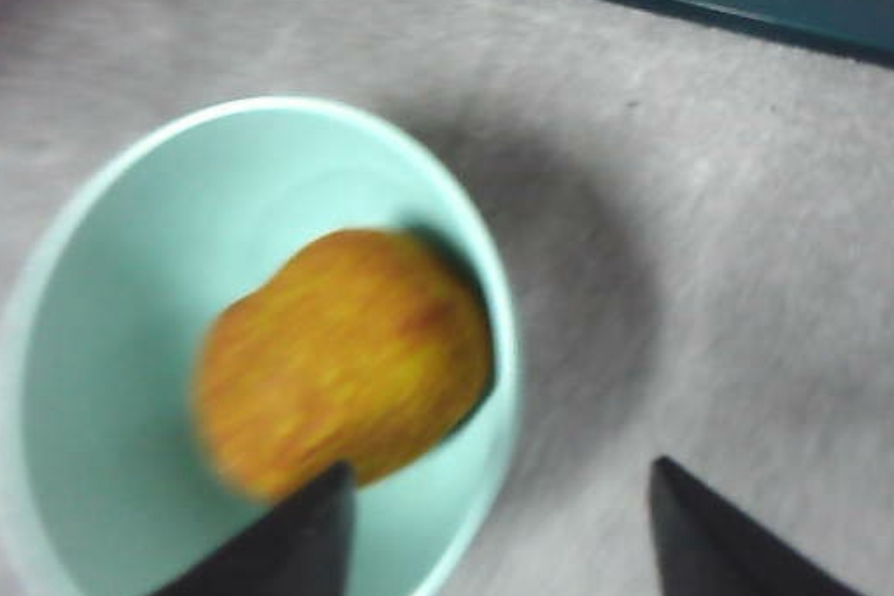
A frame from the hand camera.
forward TCP travel left to the teal bowl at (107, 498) (mm): 50
the teal bowl left-right relation to gripper: left
